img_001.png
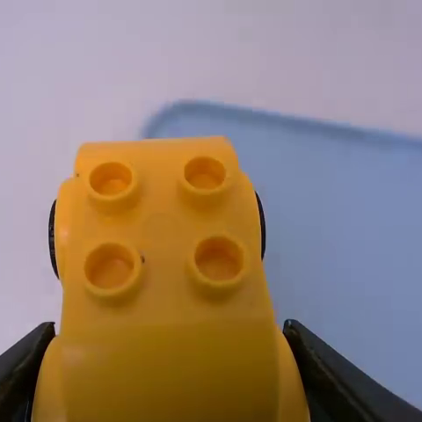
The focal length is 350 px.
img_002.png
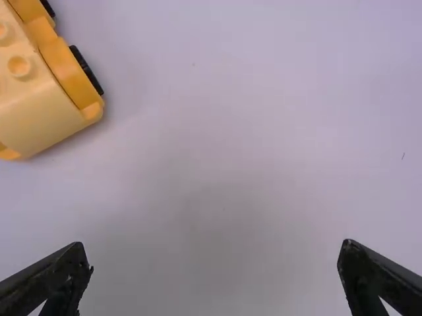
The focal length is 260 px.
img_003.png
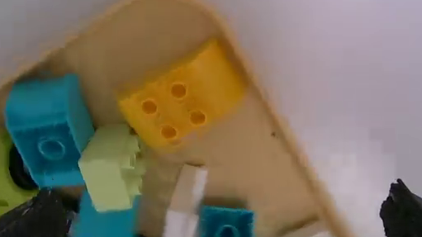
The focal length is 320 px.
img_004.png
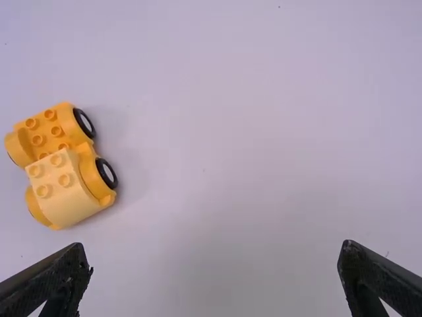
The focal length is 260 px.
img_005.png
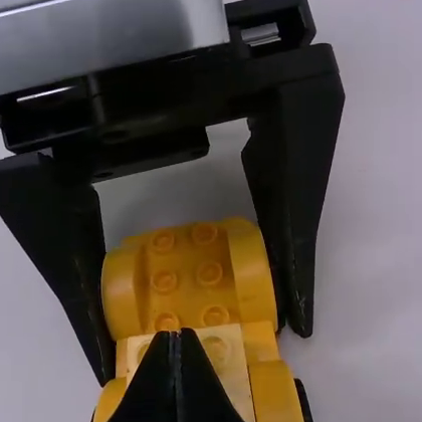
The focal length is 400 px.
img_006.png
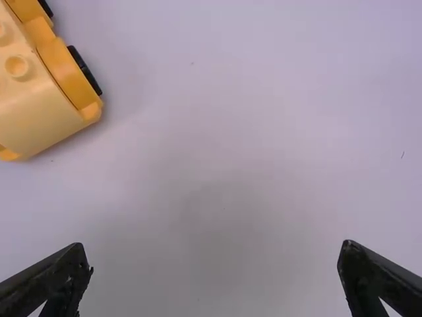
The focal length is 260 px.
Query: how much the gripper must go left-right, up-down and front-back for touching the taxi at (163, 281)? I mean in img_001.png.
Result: Left: 0.2 cm / up: 3.0 cm / back: 1.3 cm.
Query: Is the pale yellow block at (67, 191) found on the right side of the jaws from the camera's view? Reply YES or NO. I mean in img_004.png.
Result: NO.
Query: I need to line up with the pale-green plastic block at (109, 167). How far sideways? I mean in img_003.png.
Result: Left: 5.3 cm.
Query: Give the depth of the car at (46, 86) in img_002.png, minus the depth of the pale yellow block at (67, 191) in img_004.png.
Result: -7.0 cm.
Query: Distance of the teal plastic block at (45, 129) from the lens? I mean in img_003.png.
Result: About 15.9 cm.
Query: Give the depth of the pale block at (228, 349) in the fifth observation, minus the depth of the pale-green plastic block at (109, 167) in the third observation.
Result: -5.1 cm.
